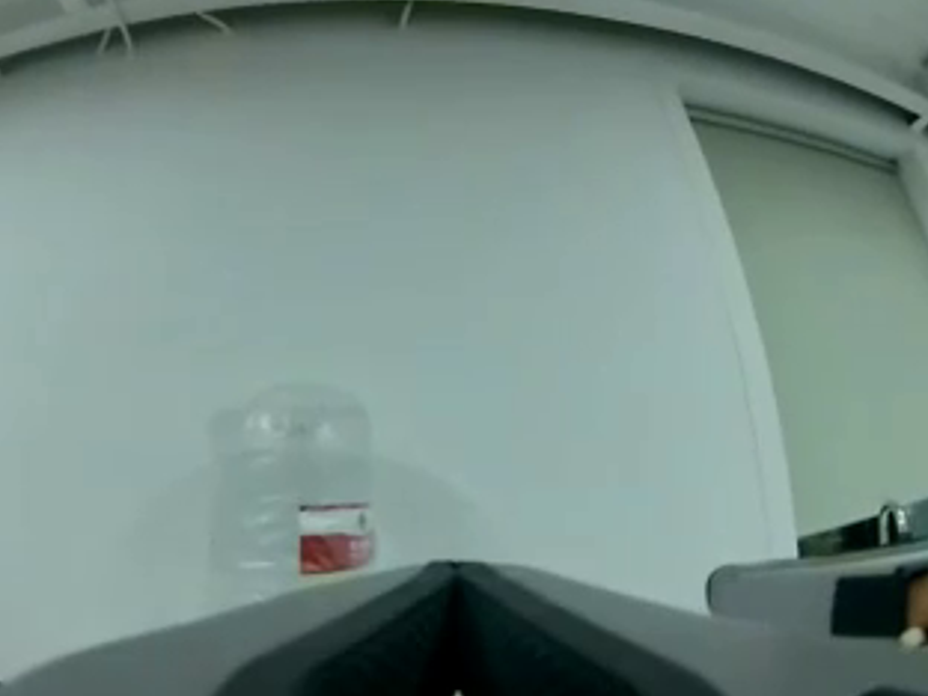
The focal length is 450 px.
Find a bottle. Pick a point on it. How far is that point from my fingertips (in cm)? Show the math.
Where the fingertips would meet: at (491, 552), depth ≈ 11.0 cm
Bottle: at (295, 480), depth ≈ 60.7 cm
Ahead = object depth - fingertip depth = 60.7 - 11.0 = 49.7 cm
Right of the fingertips ≈ -24.3 cm
Down from the fingertips ≈ 13.9 cm
Straight-line distance = √(ahead² + right² + down²) = √(49.7² + (-24.3)² + 13.9²) = 57.0 cm
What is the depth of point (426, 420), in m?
0.937
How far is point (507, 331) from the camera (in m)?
1.024
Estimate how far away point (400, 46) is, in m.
1.338
